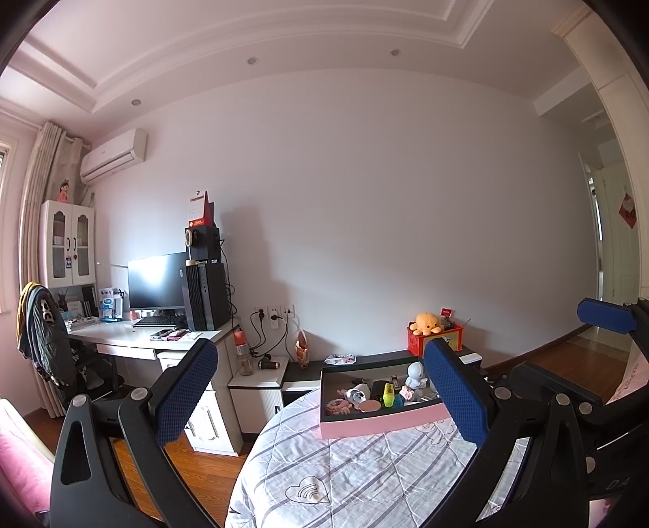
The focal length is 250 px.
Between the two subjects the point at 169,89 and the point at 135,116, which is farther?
the point at 135,116

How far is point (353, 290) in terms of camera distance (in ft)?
5.19

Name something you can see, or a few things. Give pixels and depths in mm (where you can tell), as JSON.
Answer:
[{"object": "doorway", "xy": [612, 260]}, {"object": "pink box", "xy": [377, 420], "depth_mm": 410}, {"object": "chair", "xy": [44, 337]}]

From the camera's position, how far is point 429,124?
5.164ft

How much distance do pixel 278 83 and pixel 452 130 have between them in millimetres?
1443

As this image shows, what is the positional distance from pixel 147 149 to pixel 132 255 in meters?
0.92

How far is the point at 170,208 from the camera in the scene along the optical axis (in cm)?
159.9

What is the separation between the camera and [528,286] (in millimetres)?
1562

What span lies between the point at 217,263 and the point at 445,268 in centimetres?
149.9

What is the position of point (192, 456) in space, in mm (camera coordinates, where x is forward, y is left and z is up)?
(1012, 743, -1107)

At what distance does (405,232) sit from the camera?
5.178 feet

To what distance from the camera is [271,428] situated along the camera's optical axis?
1.494 ft

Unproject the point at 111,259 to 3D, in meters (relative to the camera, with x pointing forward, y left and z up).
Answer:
(1.612, 1.786, 0.070)

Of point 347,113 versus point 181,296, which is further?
point 347,113

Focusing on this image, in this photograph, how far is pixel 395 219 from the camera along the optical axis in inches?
62.17

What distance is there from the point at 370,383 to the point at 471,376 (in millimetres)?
613

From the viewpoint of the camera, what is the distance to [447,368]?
0.291 ft
